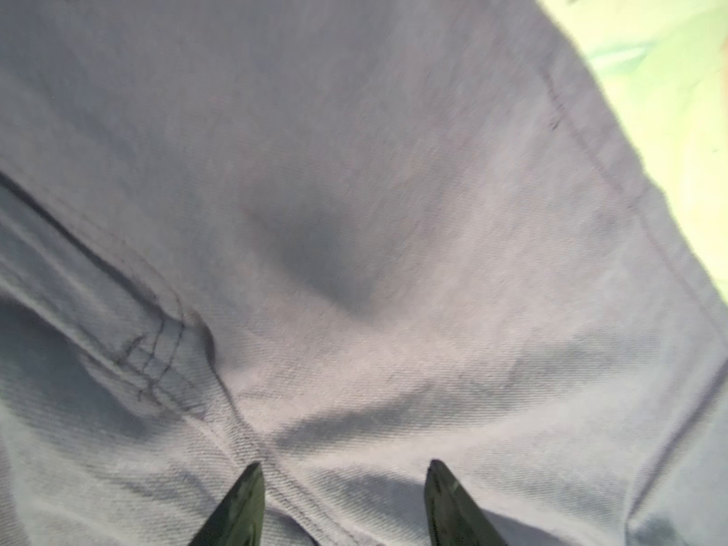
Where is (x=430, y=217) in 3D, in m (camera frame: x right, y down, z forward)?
(0.031, -0.023, 0.147)

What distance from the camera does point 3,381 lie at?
97 millimetres

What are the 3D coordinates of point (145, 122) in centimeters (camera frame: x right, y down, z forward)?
(-7.6, -4.9, 10.5)

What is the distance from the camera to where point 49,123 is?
96mm

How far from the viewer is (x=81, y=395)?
0.107 metres

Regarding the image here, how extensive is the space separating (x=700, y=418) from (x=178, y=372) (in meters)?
0.371

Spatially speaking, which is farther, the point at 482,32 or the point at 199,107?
the point at 482,32

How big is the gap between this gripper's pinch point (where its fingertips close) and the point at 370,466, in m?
0.076

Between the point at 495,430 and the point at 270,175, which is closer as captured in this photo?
the point at 270,175

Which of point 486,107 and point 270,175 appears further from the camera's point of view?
point 486,107

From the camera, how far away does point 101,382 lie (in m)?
0.110

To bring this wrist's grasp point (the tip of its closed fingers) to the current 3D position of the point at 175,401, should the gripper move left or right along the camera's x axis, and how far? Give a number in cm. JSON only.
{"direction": "left", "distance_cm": 7.2}

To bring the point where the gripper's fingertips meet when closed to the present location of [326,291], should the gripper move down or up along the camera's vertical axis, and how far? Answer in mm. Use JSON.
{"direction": "up", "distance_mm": 49}

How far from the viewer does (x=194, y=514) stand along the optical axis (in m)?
0.126

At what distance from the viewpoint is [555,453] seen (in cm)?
20.0

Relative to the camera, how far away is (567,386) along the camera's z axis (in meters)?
0.194

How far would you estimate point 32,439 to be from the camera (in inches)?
3.96

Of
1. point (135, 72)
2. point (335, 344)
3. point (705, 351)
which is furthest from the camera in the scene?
point (705, 351)

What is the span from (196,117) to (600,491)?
32.9 cm

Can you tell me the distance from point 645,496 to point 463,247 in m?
0.264

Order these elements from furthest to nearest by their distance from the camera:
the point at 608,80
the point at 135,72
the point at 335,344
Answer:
the point at 608,80 → the point at 335,344 → the point at 135,72

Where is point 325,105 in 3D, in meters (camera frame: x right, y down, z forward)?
(-0.016, -0.061, 0.125)

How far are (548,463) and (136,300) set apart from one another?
0.820ft

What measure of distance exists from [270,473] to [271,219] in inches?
4.34

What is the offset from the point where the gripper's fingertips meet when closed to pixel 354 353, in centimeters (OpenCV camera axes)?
(0.2, -2.1, 5.4)

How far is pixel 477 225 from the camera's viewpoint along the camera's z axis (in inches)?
6.12

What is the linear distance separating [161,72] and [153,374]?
10.4 cm
